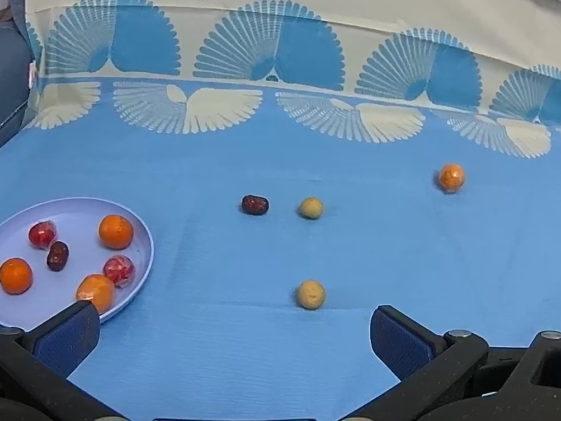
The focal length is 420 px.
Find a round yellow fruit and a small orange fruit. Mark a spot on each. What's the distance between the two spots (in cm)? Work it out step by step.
Round yellow fruit: pixel (311, 293), depth ≈ 37.6 cm
Small orange fruit: pixel (116, 230), depth ≈ 42.5 cm
Gap in the image plane ≈ 20.2 cm
Depth gap = 42.5 - 37.6 = 4.9 cm
Total distance = √(gap in the image plane² + depth gap²) = √(20.2² + 4.9²) = 20.8 cm
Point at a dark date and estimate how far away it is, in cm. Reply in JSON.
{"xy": [57, 258], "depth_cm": 40.1}
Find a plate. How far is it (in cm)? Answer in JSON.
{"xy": [78, 215], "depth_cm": 46.8}
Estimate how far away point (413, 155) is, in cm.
60.5
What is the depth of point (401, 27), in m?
0.684
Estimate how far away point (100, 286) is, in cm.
36.1
